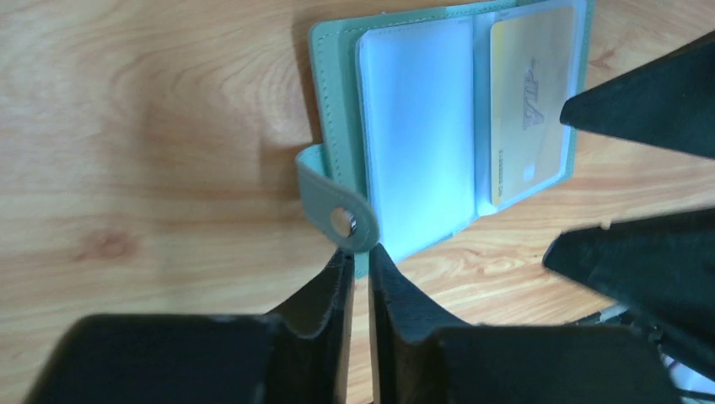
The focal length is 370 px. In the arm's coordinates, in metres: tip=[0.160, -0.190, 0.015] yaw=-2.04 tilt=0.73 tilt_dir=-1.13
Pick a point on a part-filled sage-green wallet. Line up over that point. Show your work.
Part-filled sage-green wallet: at (448, 82)
Spot straight below the gripper: (344, 235)
Gap right in the image ≈ 0.040 m
Gap up in the image ≈ 0.065 m
Image right, in the arm's axes = (cos(yaw), sin(yaw)) = (cos(-2.04), sin(-2.04)) = (-0.452, -0.892)
Image up, in the arm's axes = (-sin(yaw), cos(yaw)) = (0.892, -0.452)
Move = gap right · image right + gap up · image up = 0.040 · (-0.452, -0.892) + 0.065 · (0.892, -0.452) = (0.040, -0.065) m
New position = tip + move = (0.160, -0.190) + (0.040, -0.065) = (0.200, -0.255) m
Distance to move = √(0.040² + (-0.065)²) = 0.076 m
Lined up before the move (within 0.02 m)? 0.076 ≥ 0.02, so no
